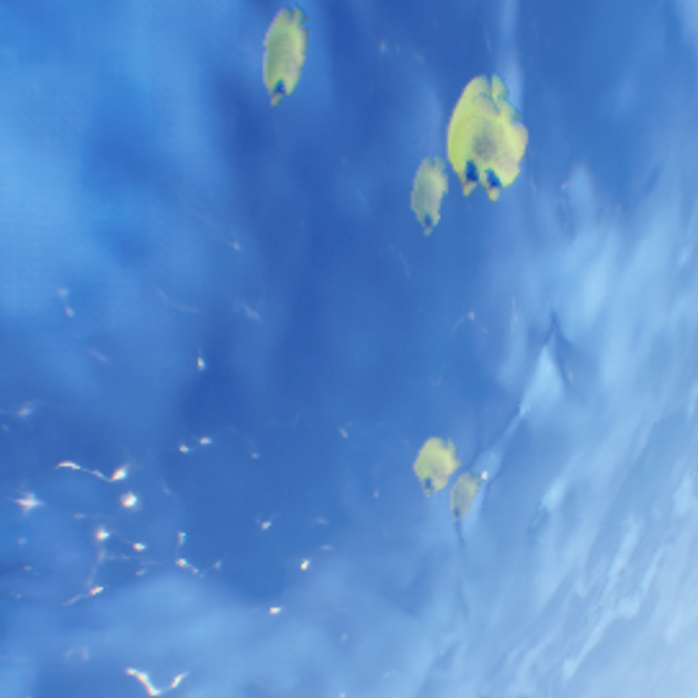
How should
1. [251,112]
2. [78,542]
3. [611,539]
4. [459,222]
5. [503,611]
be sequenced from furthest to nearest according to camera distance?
[611,539]
[503,611]
[459,222]
[78,542]
[251,112]

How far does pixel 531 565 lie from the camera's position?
1694 cm

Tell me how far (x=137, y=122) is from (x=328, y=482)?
525 cm

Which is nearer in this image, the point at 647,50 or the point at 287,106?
the point at 287,106

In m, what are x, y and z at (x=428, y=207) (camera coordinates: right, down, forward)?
(0.85, -1.33, 8.52)

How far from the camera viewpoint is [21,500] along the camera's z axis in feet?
27.9

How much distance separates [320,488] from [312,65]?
17.1 ft

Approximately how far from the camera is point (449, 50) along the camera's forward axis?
9.58 m

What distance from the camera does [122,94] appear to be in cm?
761

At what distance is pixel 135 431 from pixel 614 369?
381 inches

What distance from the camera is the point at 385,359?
1100cm

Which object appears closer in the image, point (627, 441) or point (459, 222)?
point (459, 222)

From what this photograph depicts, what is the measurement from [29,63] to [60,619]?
5.53 metres

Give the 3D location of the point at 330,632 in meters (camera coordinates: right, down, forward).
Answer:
(-0.29, 4.56, 12.92)

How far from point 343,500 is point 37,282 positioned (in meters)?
5.34

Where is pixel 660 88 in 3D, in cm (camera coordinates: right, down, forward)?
(465, -377, 1243)

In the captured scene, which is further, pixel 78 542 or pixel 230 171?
pixel 78 542

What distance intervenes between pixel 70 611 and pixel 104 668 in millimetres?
1153

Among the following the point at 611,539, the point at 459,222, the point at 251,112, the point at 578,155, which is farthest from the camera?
the point at 611,539

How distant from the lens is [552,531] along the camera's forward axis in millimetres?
16871

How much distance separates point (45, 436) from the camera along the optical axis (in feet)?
27.5

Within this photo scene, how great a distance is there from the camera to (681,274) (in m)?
15.5

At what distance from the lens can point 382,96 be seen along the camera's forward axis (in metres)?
9.26
